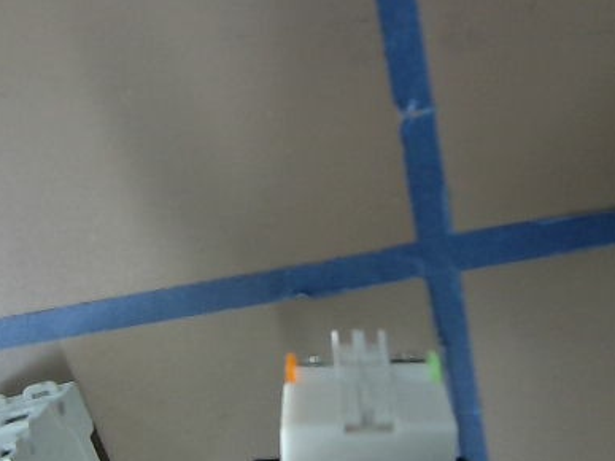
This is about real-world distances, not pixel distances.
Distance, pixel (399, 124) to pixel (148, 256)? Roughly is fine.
The actual distance between pixel (399, 124) and pixel (148, 256) is close to 8 cm.
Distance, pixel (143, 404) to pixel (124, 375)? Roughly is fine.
The actual distance between pixel (143, 404) and pixel (124, 375) is close to 1 cm.
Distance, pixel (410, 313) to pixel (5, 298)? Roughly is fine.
The actual distance between pixel (410, 313) and pixel (5, 298) is close to 12 cm.
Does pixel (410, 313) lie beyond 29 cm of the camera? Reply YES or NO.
NO
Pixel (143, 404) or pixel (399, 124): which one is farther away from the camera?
Comparing pixel (143, 404) with pixel (399, 124), the object at greater depth is pixel (143, 404).
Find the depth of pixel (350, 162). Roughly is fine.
Along the camera's viewing axis, pixel (350, 162) is 20 cm out.
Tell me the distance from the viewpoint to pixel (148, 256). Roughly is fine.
Along the camera's viewing axis, pixel (148, 256) is 21 cm out.
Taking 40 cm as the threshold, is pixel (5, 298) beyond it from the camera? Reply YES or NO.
NO
